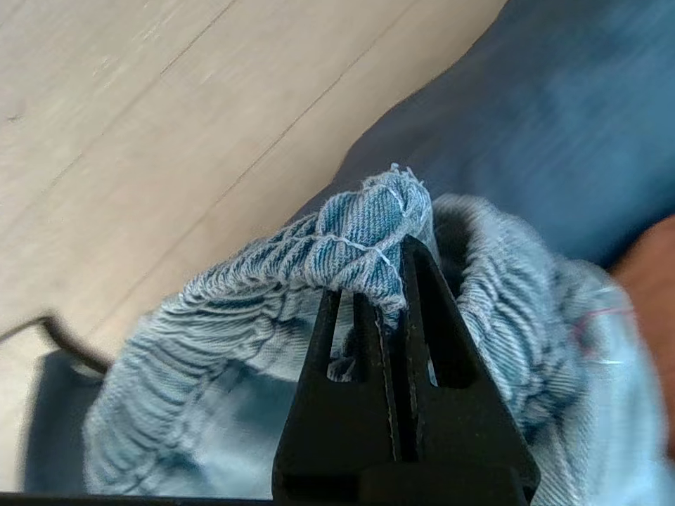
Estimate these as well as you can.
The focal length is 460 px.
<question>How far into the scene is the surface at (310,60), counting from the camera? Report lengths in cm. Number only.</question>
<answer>82.4</answer>
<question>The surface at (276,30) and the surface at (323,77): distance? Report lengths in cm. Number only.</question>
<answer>11.1</answer>
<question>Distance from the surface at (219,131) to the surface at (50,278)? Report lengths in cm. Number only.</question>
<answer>41.3</answer>
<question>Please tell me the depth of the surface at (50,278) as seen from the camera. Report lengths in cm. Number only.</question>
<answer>84.4</answer>
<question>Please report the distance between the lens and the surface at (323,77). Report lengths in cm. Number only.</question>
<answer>83.4</answer>
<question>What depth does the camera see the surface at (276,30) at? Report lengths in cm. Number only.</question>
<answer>80.5</answer>
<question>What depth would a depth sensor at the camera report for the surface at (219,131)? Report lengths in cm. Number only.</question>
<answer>83.9</answer>
